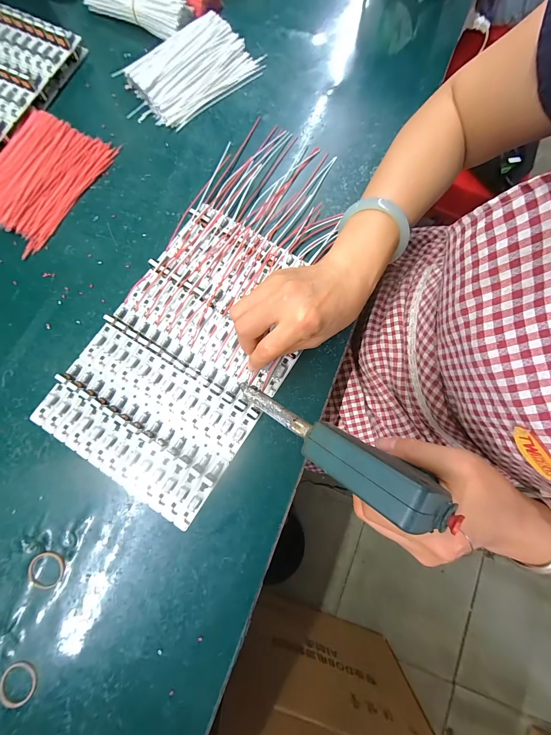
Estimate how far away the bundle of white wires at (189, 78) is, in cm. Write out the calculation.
Edges: (128, 116), (243, 39)
Real size ≈ 17.5 cm
Size in the image = √((243 − 128)² + (116 − 39)²) = 138 px
Focal length ≈ 280 px
Depth = focal length × real size ÷ size in the image = 280 × 17.5 ÷ 138 = 35.5 cm
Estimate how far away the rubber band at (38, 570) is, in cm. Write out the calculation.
Edges: (46, 551), (45, 590)
Real size ≈ 3.6 cm
Size in the image = √((46 − 45)² + (590 − 551)²) = 39 px
Depth = focal length × real size ÷ size in the image = 280 × 3.6 ÷ 39 = 25.8 cm
